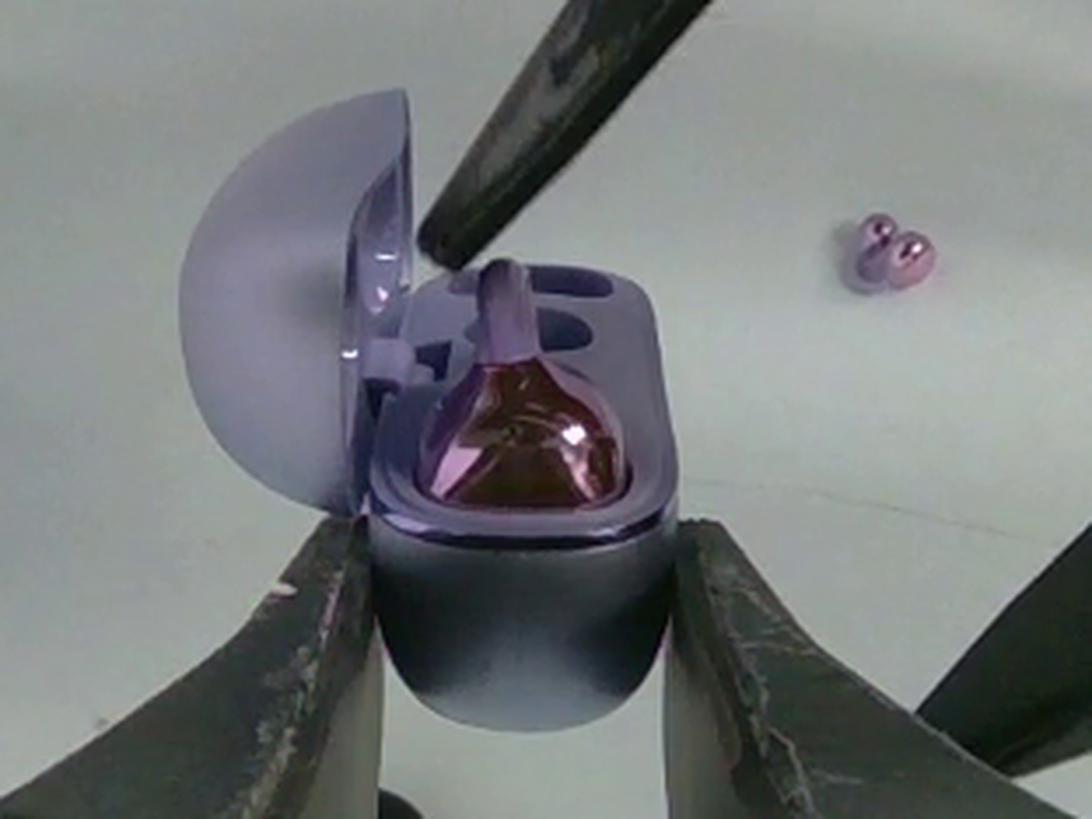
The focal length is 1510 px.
> If this image were rotated 180 degrees, on which side of the lid near <292, 285> would the shiny lavender earbud near <890, 260> be, right or left?
Left
> If the lid near <292, 285> and the shiny lavender earbud near <890, 260> swapped places, would the lid near <292, 285> look bigger to the camera afterward?
No
> If the shiny lavender earbud near <890, 260> were pushed straight toward the lid near <292, 285>, which way would it move from the camera's view, left or right?
Left
